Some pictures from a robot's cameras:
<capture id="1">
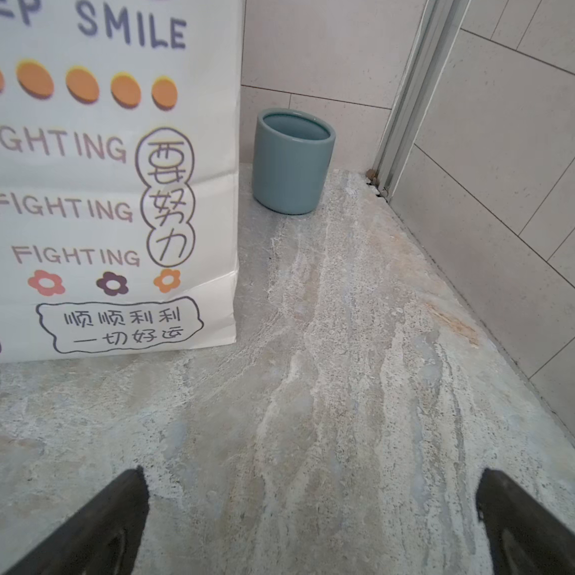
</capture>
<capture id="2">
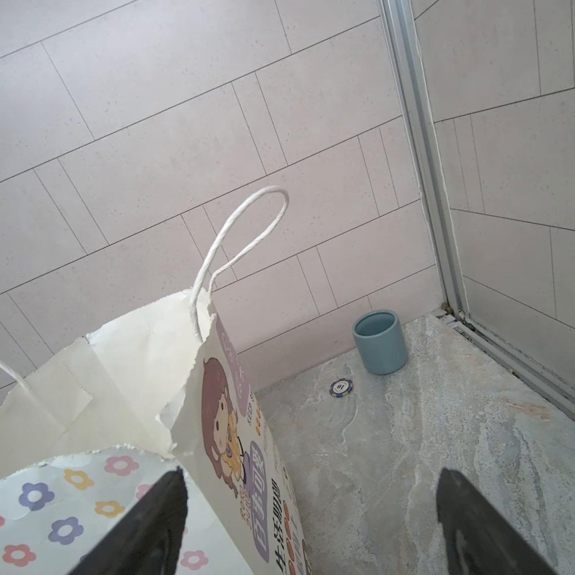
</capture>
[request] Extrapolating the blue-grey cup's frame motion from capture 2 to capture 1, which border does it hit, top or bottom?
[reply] Top.
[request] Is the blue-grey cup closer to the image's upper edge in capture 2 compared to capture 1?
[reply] No.
